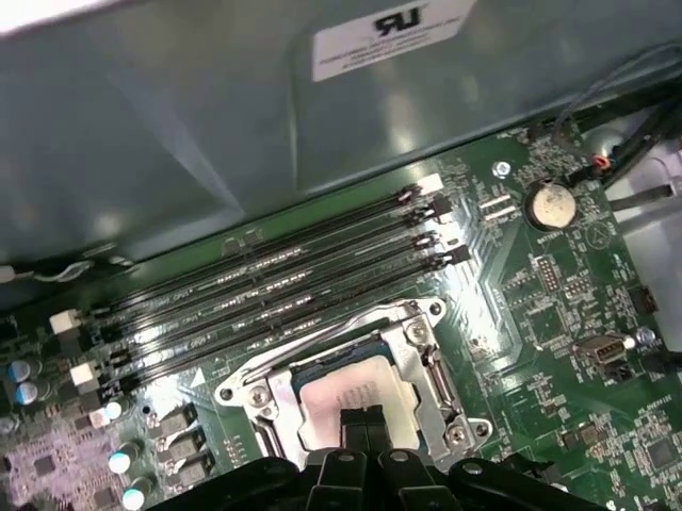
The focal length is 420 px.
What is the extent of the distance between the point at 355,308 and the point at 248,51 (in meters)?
0.127

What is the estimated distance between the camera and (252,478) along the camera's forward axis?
94 millimetres

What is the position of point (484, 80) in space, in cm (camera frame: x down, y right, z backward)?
(-5.0, 4.1, -11.8)

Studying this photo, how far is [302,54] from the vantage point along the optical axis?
69mm

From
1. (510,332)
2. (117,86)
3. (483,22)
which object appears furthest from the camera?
(510,332)

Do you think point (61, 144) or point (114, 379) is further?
point (114, 379)

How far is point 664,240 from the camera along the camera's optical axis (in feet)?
0.693

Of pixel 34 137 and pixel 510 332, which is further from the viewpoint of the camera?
pixel 510 332

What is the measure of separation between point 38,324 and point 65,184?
109mm

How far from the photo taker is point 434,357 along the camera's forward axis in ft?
0.575

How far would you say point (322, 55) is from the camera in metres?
0.072

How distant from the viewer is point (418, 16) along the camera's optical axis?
0.070 m

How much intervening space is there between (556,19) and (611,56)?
0.071m

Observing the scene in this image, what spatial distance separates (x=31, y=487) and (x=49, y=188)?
14.1cm

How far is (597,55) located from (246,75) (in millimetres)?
126

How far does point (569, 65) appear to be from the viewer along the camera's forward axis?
136 millimetres

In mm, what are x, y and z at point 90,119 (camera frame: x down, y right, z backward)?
(-23, -40, -67)

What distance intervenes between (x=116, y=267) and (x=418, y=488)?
14.0cm

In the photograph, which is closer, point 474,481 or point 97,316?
point 474,481

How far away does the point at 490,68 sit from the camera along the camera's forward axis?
0.360 feet

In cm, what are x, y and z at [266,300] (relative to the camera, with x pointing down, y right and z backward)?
(1.7, -3.0, -17.5)

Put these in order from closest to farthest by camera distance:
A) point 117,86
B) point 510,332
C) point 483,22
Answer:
point 117,86 < point 483,22 < point 510,332

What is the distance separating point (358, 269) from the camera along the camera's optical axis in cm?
17.9
